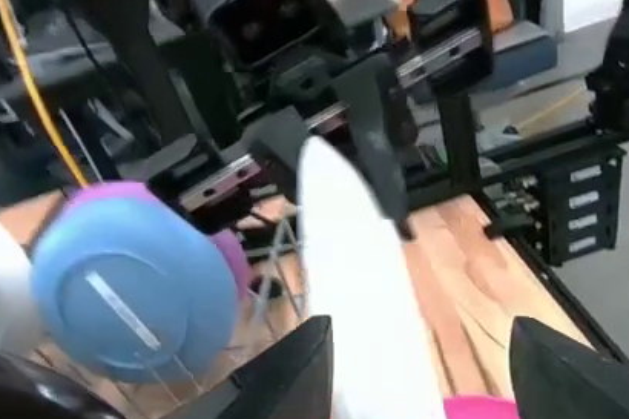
Q: the blue plate at (131, 280) how wide
A: about 17.9 centimetres
Q: How much distance separates the camera from the blue plate at (131, 280)?
A: about 43.3 centimetres
